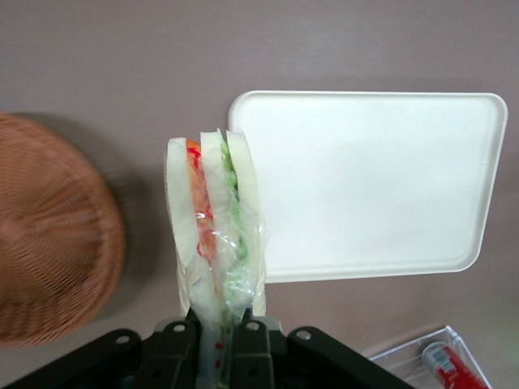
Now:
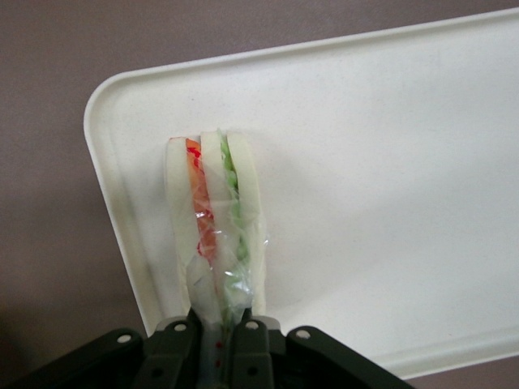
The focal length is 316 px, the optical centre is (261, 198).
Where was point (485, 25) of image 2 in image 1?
[426, 97]
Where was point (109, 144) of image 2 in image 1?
[236, 123]
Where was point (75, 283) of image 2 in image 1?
hidden
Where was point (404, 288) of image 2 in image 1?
[368, 227]
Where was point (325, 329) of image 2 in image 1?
[323, 243]
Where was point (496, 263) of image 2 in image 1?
[419, 222]
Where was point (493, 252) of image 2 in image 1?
[418, 215]
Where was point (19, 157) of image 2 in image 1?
[189, 122]
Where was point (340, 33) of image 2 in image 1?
[357, 89]
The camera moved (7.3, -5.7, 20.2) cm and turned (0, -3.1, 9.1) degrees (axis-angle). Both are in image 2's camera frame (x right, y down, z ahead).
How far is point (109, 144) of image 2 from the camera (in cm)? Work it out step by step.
In image 1: (236, 123)
Lens distortion: small
With the camera's turn undone = (236, 123) rotated by (0, 3.1, -9.1) degrees = (242, 127)
Shift in x = 242 - 109 = 133 px
Pixels from centre = 242 - 261 = -19 px
Depth = (focal length * move right - pixels from centre * move ahead) / shift = (316 * 7.3 - (-19) * 20.2) / 133 = (2306.8 - (-383.8)) / 133 = 2690.6 / 133 = 20.2 cm
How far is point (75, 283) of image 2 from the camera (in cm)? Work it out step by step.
In image 1: hidden, so can't triangulate
Depth by eye ≈ 22.7 cm
